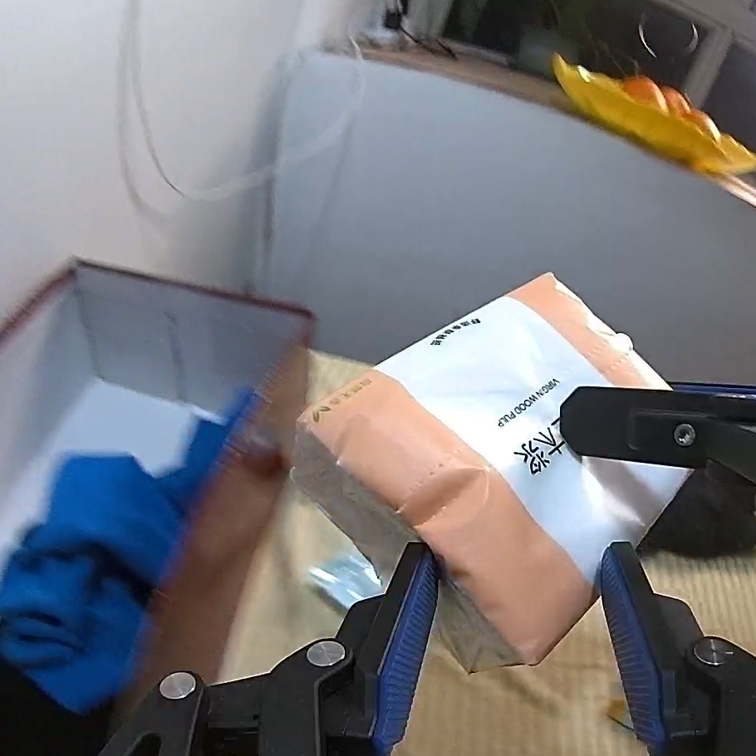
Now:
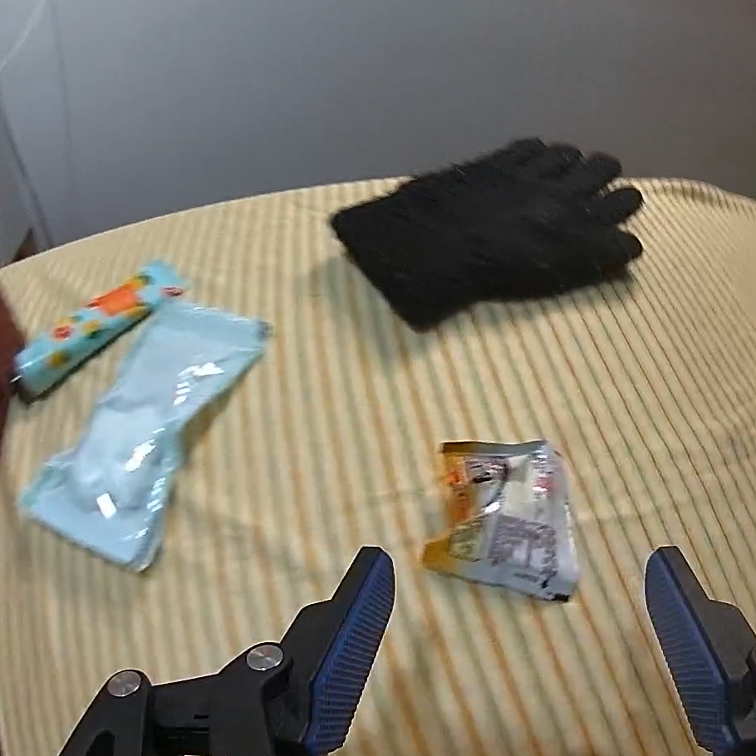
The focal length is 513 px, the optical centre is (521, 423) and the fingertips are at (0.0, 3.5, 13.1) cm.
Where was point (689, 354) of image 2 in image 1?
out of view
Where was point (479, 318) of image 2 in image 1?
[660, 562]
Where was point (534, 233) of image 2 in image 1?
[705, 511]
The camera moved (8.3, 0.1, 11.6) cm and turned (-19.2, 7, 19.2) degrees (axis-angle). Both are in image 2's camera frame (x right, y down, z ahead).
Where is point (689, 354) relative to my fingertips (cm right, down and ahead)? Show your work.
Same point in image 1: out of view, so can't triangulate
Depth: about 26.8 cm
Right of the camera: about 9.2 cm
Down from the camera: about -3.8 cm
From the fingertips = (right, down, depth) - fingertips = (9.2, -3.8, 26.8) - (0.0, 3.5, 13.1) = (9.2, -7.3, 13.7) cm
If I closed now, would that point be between the fingertips? no
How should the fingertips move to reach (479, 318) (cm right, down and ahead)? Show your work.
Same point in image 1: (660, 562)
Lens distortion: too large to triangulate
Depth: about 24.5 cm
Right of the camera = (x - centre x) * depth / focal length = (479 - 521) * 24.5 / 513 = -2.0 cm
Down from the camera = (y - centre y) * depth / focal length = (318 - 423) * 24.5 / 513 = -5.0 cm
From the fingertips = (right, down, depth) - fingertips = (-2.0, -5.0, 24.5) - (0.0, 3.5, 13.1) = (-2.0, -8.5, 11.4) cm
If I closed now, would that point be between the fingertips? no
